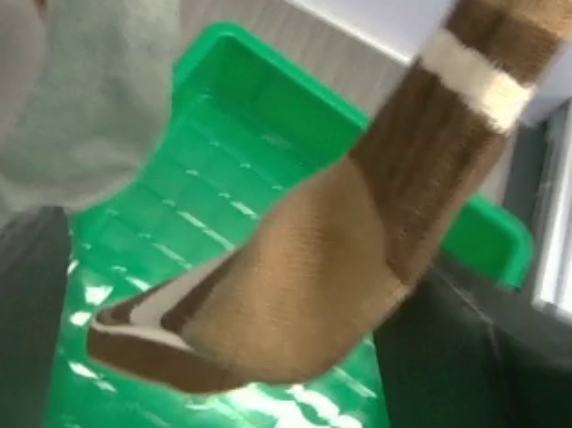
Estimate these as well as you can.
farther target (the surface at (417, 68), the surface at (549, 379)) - The surface at (417, 68).
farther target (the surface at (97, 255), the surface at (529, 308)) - The surface at (97, 255).
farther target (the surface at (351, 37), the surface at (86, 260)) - The surface at (351, 37).
